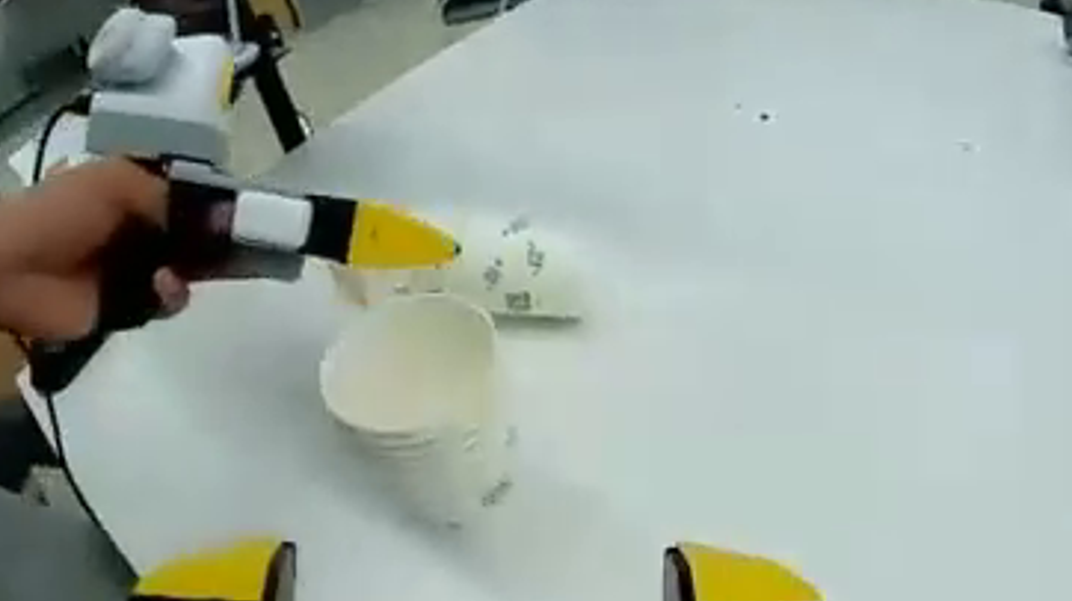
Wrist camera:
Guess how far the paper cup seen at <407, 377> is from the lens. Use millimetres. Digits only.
268
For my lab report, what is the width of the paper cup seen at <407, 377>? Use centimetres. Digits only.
6.6
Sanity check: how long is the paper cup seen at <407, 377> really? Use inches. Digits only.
4.0
